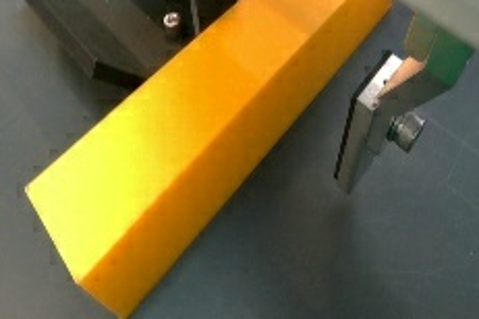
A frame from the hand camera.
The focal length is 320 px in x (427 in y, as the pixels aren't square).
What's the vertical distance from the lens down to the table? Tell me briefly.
It's 5.1 inches up.
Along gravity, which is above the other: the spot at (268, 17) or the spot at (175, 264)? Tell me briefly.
It's the spot at (268, 17).
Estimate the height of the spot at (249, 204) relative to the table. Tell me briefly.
It's 0.0 inches up.
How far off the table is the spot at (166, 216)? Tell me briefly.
It's 1.1 inches up.
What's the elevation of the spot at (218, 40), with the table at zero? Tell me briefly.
Its height is 1.5 inches.
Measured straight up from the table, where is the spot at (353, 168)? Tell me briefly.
Its height is 1.2 inches.
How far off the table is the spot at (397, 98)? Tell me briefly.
Its height is 2.4 inches.
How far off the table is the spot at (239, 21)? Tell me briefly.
It's 1.5 inches up.
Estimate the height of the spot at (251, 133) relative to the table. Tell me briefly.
Its height is 0.9 inches.
